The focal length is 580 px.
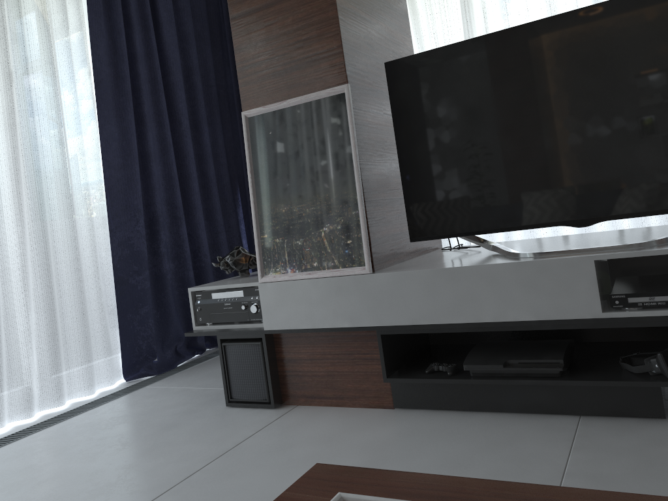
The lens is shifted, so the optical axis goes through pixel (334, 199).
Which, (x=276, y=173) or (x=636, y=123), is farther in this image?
(x=276, y=173)

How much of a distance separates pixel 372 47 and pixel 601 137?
3.22ft

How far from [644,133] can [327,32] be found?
1.15 meters

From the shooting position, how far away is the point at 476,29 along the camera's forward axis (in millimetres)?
3423

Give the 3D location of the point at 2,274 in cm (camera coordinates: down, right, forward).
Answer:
(35, -153, 266)

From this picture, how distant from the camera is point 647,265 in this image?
6.74 ft

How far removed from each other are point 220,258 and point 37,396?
1072 mm

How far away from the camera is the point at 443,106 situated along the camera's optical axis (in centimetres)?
213

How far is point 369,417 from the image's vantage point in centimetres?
205

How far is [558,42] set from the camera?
6.33 ft

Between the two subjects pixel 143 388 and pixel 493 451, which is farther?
pixel 143 388

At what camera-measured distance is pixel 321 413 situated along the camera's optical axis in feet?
7.13

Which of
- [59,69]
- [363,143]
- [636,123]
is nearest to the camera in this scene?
[636,123]

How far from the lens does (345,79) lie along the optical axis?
215cm

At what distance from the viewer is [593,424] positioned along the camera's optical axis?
1728 mm

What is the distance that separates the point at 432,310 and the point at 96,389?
6.40ft

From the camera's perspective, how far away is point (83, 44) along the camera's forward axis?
3162 mm

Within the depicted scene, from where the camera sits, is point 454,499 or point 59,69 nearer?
point 454,499

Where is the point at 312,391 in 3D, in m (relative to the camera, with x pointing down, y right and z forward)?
(0.76, -0.09, 2.27)

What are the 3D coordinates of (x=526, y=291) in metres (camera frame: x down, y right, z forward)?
(0.29, 0.60, 1.81)

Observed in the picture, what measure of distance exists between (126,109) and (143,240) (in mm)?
764

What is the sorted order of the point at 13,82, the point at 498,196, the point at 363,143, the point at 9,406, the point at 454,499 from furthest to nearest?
the point at 13,82 → the point at 9,406 → the point at 363,143 → the point at 498,196 → the point at 454,499

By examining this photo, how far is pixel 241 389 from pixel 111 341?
111 cm
